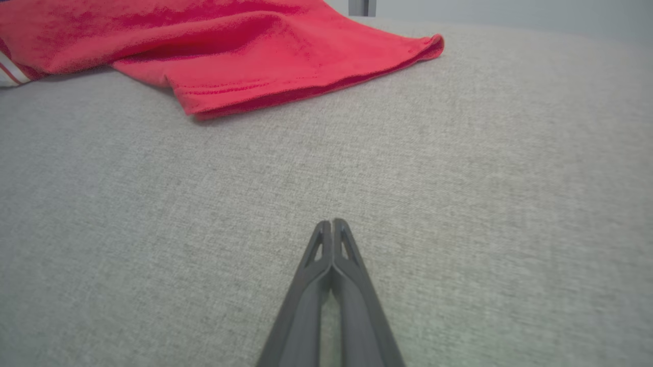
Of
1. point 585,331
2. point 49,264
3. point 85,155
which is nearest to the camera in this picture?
point 585,331

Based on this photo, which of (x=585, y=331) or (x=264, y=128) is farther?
(x=264, y=128)

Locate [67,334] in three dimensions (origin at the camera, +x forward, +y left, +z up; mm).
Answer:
(99, 107, -55)

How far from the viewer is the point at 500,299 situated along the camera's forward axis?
95 millimetres

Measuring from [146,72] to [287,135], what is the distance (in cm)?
14.7

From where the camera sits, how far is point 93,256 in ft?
0.393

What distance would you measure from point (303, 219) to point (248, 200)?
0.102 feet

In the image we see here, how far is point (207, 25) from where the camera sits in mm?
207

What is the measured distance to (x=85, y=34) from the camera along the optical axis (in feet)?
0.764

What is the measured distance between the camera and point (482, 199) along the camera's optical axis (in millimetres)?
120

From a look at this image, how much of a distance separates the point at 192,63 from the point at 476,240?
0.230 meters

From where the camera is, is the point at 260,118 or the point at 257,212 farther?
the point at 260,118

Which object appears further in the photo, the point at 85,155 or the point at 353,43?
the point at 353,43

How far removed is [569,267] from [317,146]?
0.129 metres

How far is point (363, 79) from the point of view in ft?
0.597

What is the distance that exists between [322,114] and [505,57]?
6.96 inches

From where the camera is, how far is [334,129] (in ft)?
0.508

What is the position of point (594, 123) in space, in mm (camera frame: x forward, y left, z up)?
(150, -168, 50)

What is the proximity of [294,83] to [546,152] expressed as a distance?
15.7cm

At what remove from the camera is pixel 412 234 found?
0.365ft

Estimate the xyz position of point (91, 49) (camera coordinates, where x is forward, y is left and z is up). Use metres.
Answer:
(0.224, 0.219, 0.144)

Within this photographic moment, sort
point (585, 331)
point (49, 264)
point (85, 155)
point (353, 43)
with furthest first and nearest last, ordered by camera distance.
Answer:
point (353, 43) → point (85, 155) → point (49, 264) → point (585, 331)

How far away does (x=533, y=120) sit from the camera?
15.3 cm
